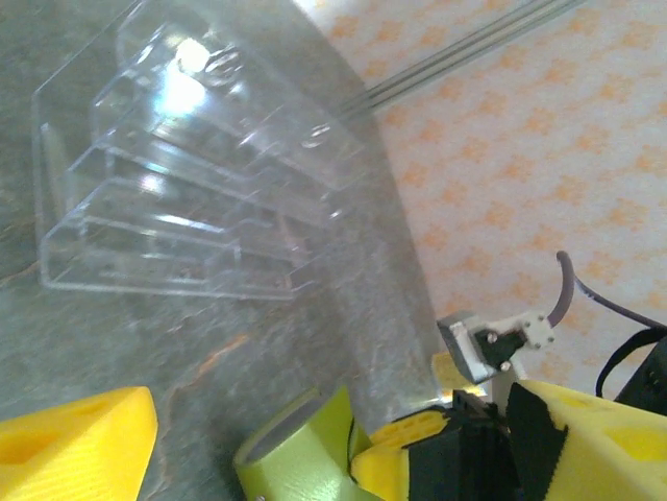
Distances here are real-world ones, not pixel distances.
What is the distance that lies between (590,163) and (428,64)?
14.46 inches

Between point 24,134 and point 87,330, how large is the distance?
0.326ft

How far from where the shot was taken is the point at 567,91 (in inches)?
28.68

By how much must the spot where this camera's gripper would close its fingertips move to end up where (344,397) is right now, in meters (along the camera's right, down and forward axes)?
(0.009, 0.058, 0.167)

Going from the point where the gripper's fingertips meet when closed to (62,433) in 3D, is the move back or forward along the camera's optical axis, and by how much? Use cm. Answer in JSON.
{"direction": "back", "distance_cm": 2.4}

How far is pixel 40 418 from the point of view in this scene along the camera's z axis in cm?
7.4

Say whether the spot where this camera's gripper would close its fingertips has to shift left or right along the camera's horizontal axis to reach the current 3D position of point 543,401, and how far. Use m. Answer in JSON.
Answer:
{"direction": "right", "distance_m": 0.040}

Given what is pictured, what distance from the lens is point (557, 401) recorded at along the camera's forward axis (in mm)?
77

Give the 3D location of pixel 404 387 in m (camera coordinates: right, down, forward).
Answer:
(0.095, 0.168, 0.506)

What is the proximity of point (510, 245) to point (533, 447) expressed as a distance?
71.6cm

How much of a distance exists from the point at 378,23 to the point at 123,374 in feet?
2.40

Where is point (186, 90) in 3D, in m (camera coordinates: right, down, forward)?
(-0.068, -0.076, 0.194)

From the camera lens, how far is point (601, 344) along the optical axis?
2.123 ft

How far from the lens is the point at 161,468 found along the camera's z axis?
0.658 ft

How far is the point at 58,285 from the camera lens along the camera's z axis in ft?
0.61

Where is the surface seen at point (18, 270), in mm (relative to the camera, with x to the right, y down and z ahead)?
(-133, 8, 174)

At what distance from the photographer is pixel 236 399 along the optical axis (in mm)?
259

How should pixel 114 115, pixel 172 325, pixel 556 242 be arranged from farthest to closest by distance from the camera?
pixel 556 242 → pixel 172 325 → pixel 114 115

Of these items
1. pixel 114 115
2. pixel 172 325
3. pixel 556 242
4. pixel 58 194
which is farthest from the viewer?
pixel 556 242

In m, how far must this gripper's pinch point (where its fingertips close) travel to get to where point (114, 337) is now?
0.15

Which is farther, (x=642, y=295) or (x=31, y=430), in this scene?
(x=642, y=295)

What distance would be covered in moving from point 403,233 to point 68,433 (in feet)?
2.28

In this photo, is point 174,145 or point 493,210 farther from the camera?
point 493,210

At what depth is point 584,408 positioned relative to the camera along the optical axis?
0.07 m

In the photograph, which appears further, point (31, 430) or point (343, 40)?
point (343, 40)

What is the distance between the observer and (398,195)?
2.617ft

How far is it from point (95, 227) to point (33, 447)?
0.16m
